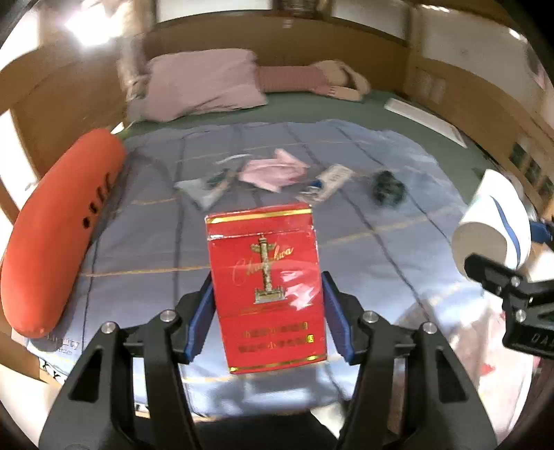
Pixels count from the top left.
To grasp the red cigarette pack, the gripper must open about 0.05 m.
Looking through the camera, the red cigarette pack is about 0.10 m away.
